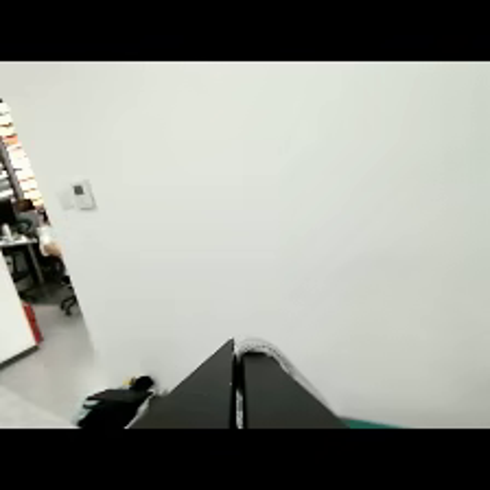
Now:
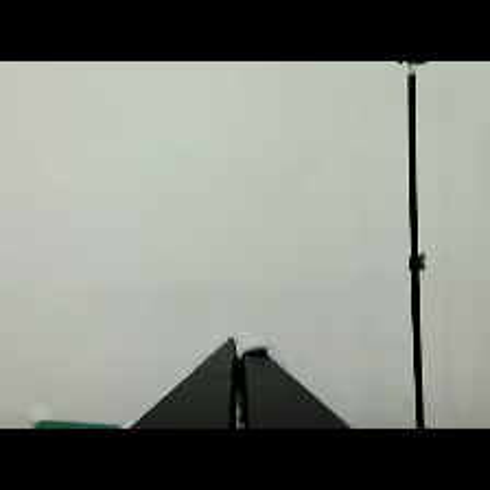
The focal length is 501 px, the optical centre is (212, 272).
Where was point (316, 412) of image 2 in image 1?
on the gripper
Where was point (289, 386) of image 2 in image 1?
on the gripper
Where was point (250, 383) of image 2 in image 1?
on the gripper
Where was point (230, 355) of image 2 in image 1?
on the gripper
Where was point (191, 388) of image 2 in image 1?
on the gripper
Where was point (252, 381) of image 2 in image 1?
on the gripper
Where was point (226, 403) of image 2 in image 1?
on the gripper
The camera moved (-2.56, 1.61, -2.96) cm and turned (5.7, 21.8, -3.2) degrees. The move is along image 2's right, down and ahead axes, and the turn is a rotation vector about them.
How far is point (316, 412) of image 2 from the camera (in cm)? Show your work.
Same point in image 1: it moves with the camera, so can't triangulate
Depth ~ 13.4 cm
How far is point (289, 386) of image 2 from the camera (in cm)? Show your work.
Same point in image 1: it moves with the camera, so can't triangulate
Depth ~ 15.2 cm
